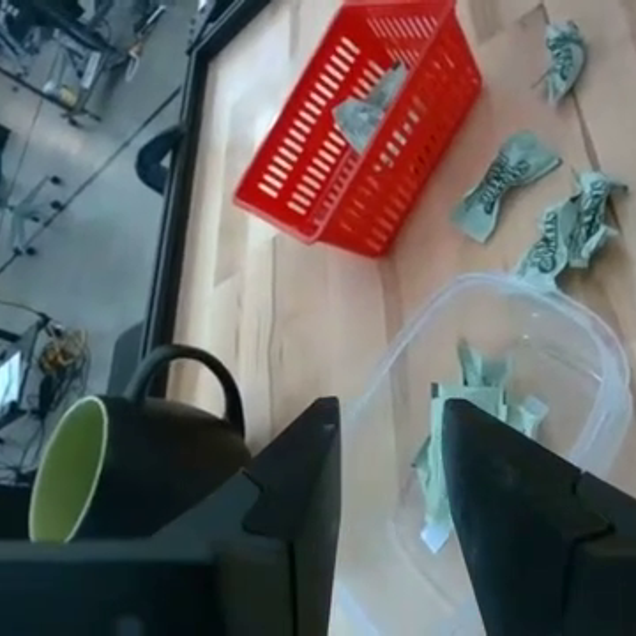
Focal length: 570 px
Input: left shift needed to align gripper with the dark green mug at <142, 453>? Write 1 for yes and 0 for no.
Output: 1
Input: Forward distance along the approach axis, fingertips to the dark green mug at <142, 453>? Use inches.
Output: About 6.0 inches.
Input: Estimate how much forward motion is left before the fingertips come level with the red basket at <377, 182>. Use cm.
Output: About 22.7 centimeters.
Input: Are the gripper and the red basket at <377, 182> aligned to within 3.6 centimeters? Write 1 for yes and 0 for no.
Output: 1
